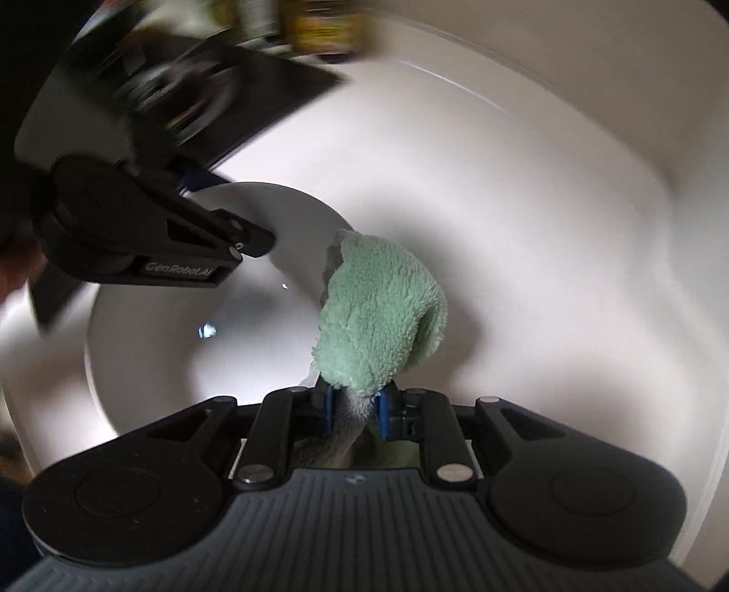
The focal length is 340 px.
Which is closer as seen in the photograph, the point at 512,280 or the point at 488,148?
the point at 512,280

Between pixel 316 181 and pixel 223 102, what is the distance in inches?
6.37

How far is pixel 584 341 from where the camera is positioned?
0.706 ft

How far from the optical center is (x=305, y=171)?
0.888ft

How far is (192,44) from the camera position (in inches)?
15.00

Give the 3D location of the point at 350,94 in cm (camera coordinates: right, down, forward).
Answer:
(-0.5, -20.8, 31.4)

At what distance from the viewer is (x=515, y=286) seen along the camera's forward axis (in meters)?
0.232

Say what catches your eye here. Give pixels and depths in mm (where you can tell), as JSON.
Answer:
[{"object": "green cloth", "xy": [378, 319], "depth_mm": 112}, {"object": "bowl", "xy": [228, 328]}]

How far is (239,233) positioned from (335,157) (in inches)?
6.64

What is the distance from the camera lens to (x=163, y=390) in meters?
0.159

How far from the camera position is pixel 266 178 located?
268 millimetres

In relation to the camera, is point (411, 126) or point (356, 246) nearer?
point (356, 246)

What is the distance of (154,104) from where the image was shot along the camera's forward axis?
25.3cm

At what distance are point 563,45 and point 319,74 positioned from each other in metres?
0.268

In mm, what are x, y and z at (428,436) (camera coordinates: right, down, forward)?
(17, 32, 70)

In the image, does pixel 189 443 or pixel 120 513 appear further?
pixel 189 443

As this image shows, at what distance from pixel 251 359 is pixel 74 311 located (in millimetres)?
178

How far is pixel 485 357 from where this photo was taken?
212mm
